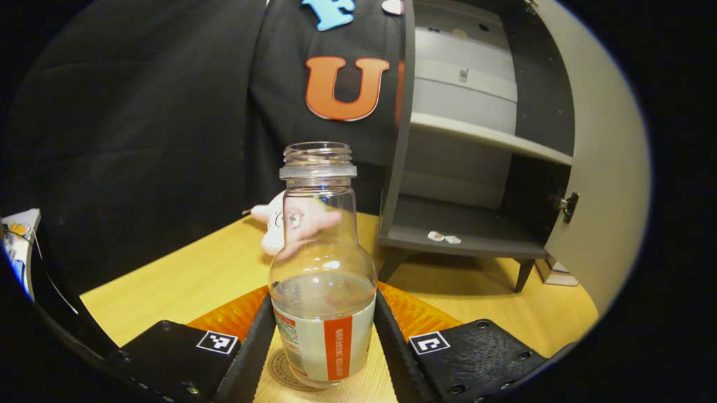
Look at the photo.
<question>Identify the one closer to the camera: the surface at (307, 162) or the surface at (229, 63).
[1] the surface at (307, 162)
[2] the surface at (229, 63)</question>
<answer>[1] the surface at (307, 162)</answer>
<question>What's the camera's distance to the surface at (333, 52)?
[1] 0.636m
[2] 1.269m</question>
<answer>[1] 0.636m</answer>
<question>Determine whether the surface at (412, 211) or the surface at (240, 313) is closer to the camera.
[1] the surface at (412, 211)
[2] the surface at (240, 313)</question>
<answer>[2] the surface at (240, 313)</answer>
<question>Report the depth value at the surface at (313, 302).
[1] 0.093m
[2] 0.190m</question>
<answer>[1] 0.093m</answer>
